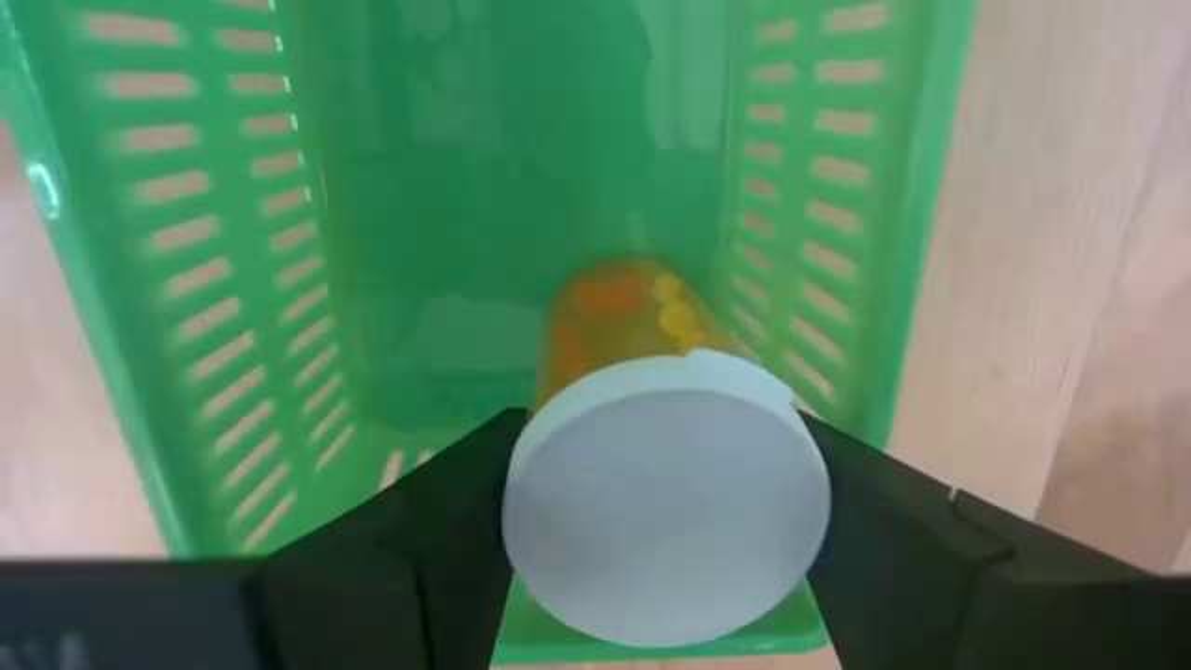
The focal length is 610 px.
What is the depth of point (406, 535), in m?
0.063
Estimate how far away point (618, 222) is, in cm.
13.6
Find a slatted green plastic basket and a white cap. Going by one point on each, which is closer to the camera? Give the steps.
Slatted green plastic basket: pixel (337, 174), depth ≈ 12.9 cm
White cap: pixel (667, 492), depth ≈ 8.1 cm
Comparison: 8.1 < 12.9
Closer: white cap
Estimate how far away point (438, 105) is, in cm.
12.4
